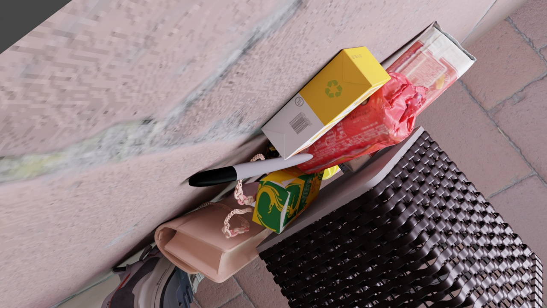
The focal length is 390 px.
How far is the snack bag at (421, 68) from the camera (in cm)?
54.2
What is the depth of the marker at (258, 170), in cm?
40.6
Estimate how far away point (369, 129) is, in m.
0.414
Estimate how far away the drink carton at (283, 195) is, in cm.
51.9
